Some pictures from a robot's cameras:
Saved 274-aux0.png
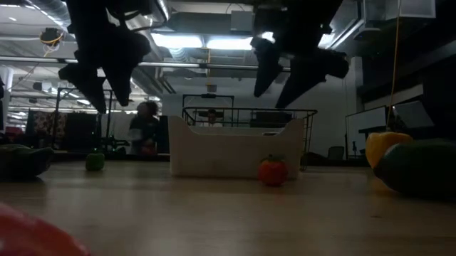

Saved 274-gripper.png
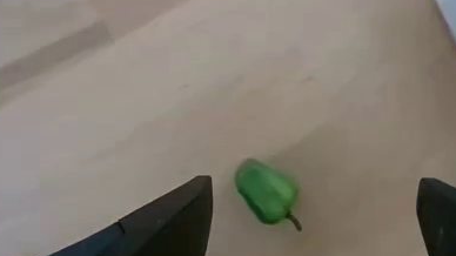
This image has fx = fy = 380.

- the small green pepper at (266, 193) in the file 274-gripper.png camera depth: 7.8 inches
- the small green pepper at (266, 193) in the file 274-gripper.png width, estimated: 1.4 inches
